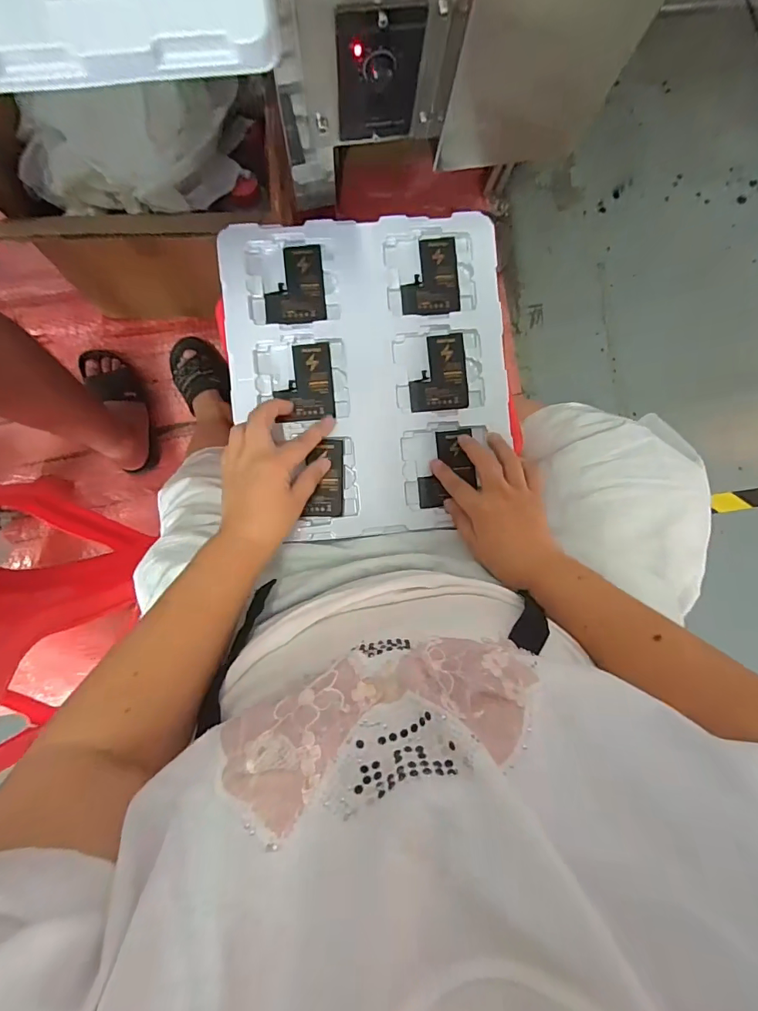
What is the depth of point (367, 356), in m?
0.450
